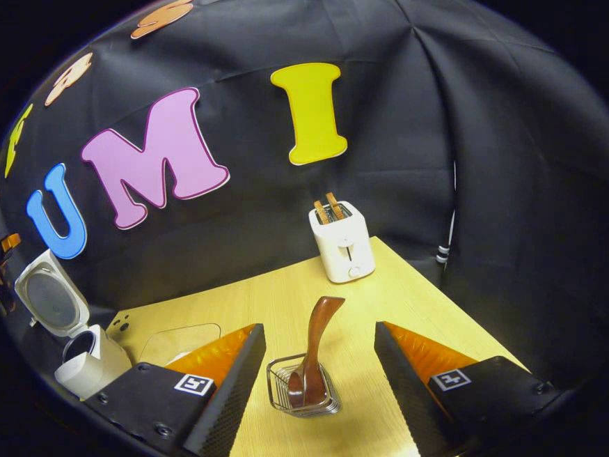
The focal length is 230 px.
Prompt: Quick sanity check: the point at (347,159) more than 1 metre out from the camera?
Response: no

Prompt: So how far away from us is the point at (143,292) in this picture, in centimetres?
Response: Roughly 57.6 centimetres.

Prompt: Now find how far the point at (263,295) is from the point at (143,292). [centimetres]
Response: Close to 44.5 centimetres.

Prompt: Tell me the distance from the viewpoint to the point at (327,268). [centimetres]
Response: The depth is 48.6 centimetres.

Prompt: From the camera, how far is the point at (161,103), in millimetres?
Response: I'd say 341 millimetres.

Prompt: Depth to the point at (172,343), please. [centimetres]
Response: That's 35.9 centimetres.

